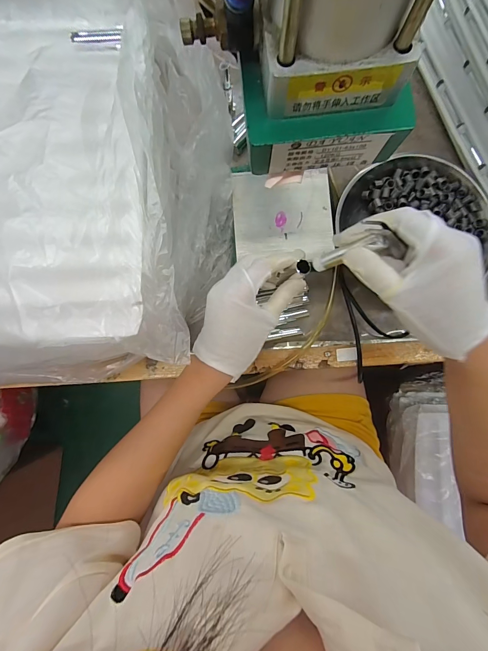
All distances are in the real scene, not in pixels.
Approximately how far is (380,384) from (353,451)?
0.255 metres

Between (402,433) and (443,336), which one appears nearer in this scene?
(443,336)

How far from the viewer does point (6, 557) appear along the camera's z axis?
291 mm

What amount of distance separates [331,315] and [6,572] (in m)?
0.423

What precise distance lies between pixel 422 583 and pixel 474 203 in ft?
1.438

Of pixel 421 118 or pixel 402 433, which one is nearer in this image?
pixel 421 118

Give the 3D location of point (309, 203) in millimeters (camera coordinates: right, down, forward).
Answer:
(81, -150, 396)

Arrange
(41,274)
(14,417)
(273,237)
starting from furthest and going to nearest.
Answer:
(14,417)
(273,237)
(41,274)

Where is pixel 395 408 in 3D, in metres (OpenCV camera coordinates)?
(0.282, 0.154, 0.596)

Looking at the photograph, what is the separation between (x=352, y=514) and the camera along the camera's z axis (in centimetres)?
26.7

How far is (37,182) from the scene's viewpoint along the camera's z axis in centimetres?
24.0

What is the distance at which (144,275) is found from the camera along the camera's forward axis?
0.883 ft

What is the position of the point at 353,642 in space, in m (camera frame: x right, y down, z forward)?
(0.056, 0.164, 0.165)

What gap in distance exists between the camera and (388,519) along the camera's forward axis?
274 millimetres

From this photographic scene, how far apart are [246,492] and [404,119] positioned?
0.298 m

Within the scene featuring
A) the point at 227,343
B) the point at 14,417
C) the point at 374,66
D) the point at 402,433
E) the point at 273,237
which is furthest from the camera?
the point at 14,417

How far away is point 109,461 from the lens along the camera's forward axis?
0.352m

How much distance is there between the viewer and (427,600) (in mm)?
206

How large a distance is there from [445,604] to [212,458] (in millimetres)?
271

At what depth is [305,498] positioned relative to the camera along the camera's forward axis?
277 mm

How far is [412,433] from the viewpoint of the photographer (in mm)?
531

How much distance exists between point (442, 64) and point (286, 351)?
0.431 meters

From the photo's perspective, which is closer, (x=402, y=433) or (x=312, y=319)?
(x=312, y=319)
